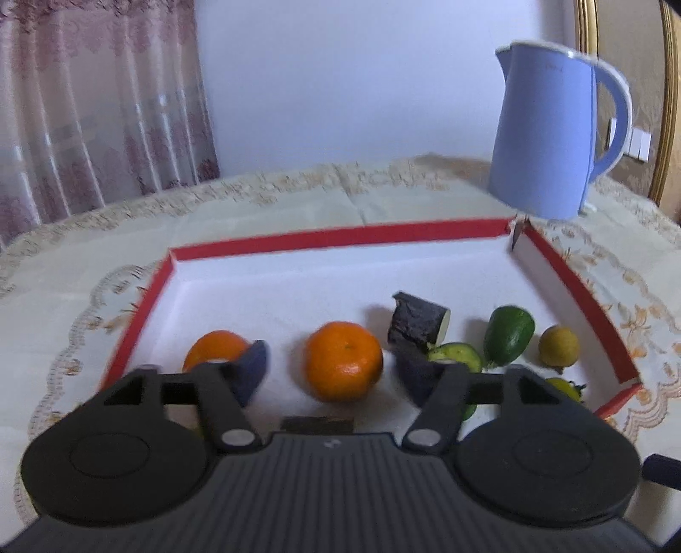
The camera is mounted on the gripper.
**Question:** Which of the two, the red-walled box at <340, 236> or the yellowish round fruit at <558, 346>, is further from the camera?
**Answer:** red-walled box

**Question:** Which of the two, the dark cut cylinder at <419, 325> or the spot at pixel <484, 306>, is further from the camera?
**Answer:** spot at pixel <484, 306>

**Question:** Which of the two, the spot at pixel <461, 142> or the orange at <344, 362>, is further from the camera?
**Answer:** spot at pixel <461, 142>

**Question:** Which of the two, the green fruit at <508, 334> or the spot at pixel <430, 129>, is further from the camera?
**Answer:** spot at pixel <430, 129>

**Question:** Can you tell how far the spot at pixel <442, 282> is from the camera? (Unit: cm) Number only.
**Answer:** 23.6

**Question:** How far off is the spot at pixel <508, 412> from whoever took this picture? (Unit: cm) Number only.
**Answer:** 6.2

